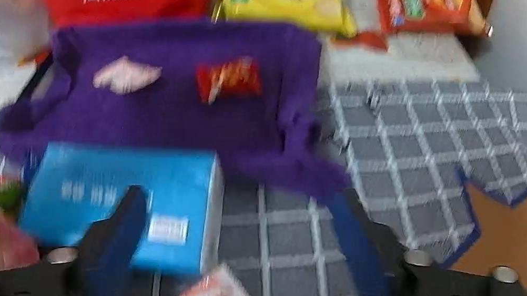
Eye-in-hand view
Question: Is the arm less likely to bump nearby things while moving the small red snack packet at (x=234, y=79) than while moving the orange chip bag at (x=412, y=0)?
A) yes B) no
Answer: A)

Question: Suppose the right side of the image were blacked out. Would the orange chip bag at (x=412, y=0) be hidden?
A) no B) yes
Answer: B)

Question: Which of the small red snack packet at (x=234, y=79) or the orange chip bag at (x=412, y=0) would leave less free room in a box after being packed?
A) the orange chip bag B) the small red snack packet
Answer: A)

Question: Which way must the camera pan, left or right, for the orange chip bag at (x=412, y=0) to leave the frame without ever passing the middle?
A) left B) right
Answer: A)

